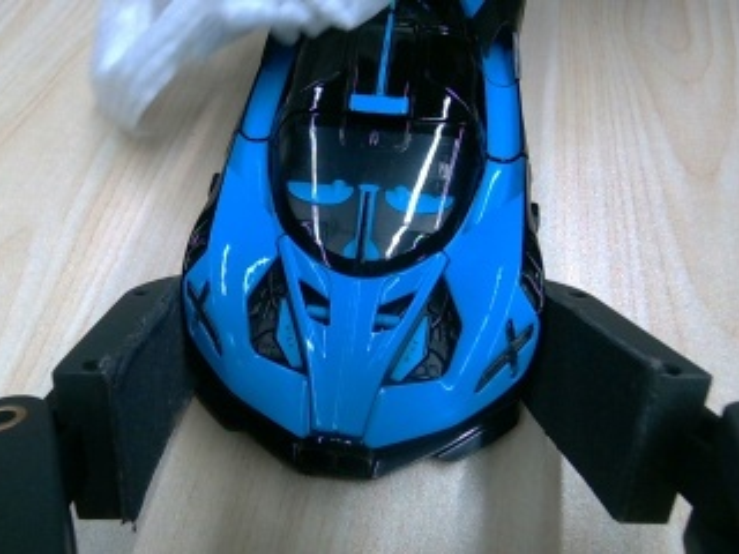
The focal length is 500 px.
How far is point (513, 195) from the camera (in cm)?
9.0
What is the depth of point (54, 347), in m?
0.11
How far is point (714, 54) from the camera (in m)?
0.15
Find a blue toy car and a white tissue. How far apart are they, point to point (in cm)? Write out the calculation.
Blue toy car: pixel (363, 280), depth ≈ 8.4 cm
White tissue: pixel (158, 35), depth ≈ 10.9 cm
Offset across the image ≈ 6.8 cm
Depth offset = 10.9 − 8.4 = 2.5 cm
Distance = √(offset across the image² + depth offset²) = √(6.8² + 2.5²) = 7.2 cm
